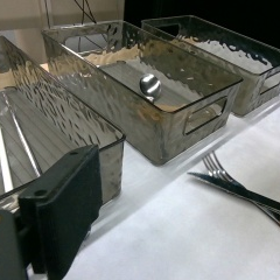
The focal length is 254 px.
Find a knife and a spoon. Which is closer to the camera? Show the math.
Knife: at (231, 188), depth ~ 28.2 cm
Spoon: at (151, 85), depth ~ 39.8 cm
Compare the depths: 28.2 < 39.8
Answer: knife
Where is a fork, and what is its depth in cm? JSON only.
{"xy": [215, 164], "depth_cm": 31.5}
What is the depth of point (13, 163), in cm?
26.3
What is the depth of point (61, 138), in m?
0.30
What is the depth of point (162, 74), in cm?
45.4
